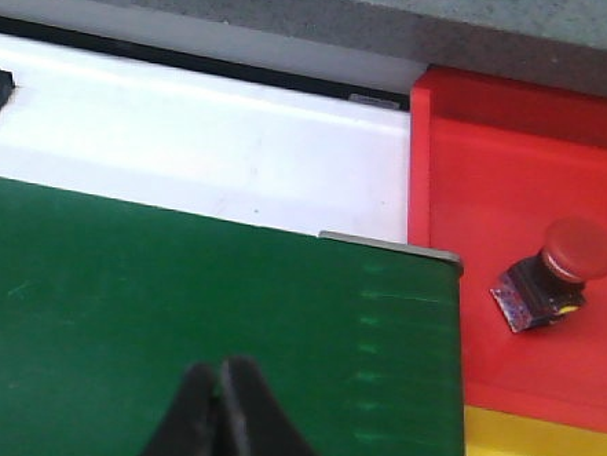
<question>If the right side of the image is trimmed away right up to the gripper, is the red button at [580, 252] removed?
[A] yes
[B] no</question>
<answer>[A]</answer>
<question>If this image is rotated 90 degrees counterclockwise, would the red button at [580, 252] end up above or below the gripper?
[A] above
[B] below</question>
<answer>[A]</answer>
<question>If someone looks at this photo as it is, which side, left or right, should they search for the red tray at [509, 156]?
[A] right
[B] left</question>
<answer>[A]</answer>
